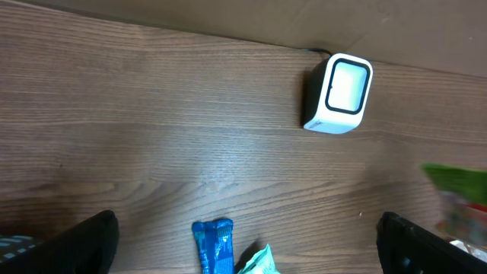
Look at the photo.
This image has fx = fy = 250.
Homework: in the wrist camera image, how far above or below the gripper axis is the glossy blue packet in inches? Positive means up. -8.6
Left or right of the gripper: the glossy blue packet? left
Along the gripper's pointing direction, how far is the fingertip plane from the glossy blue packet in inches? 7.8
